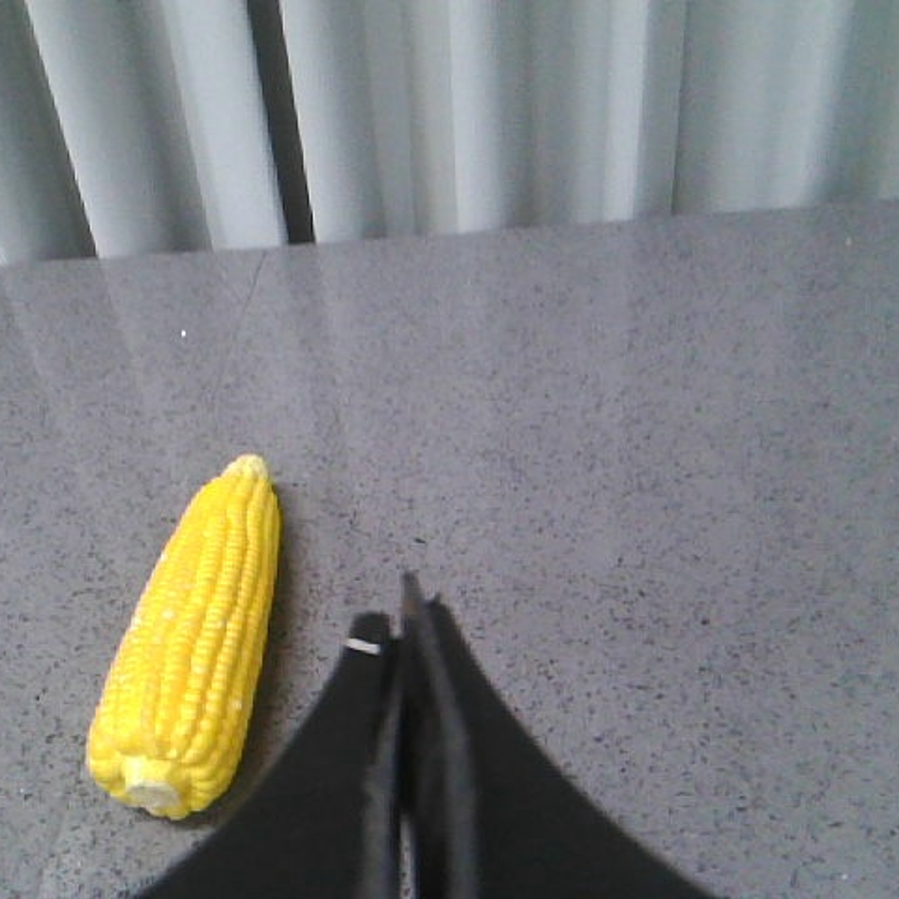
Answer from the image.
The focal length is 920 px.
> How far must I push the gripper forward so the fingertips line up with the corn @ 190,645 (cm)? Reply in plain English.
The forward offset of the corn @ 190,645 from the gripper's fingertips along the gripper's axis is 17.5 cm.
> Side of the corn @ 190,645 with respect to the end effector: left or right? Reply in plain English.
In the photo, the corn @ 190,645 is found to the left of the gripper.
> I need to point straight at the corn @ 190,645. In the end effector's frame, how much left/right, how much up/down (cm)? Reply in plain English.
The sideways and vertical offset from the gripper's axis to the corn @ 190,645 is 7.3 cm left and 11.2 cm down.
